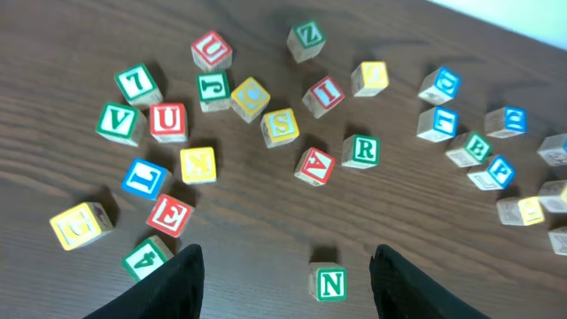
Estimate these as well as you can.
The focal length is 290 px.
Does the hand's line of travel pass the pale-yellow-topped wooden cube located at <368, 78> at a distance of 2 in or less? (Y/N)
N

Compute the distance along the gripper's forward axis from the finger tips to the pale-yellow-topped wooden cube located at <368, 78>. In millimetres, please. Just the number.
254

